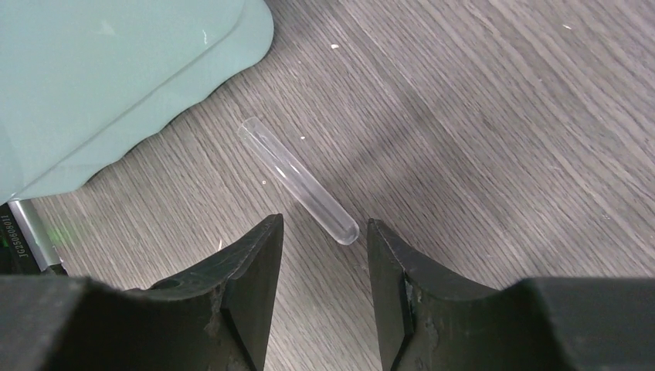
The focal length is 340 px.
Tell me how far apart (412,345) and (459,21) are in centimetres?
13.1

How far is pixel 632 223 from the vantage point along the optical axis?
12.4 centimetres

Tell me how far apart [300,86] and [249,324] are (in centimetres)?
11.3

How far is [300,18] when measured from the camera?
0.162 meters

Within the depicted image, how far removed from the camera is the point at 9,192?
0.507 ft

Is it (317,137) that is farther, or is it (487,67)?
(317,137)

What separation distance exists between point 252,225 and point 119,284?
0.099m

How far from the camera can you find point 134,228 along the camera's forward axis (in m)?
0.195

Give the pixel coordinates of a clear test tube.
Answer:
(301, 182)

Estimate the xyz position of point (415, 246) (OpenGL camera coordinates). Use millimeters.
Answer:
(38, -26, -147)

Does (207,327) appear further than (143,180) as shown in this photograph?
No

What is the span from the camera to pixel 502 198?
0.137 meters

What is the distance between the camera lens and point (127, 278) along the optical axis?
0.197 metres

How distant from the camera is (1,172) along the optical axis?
0.134 metres

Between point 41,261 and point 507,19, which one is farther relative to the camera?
point 41,261

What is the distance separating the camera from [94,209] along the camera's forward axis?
204 millimetres

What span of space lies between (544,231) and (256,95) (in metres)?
0.144

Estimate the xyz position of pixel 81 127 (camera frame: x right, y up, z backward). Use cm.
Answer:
(-10.0, 2.4, -13.3)
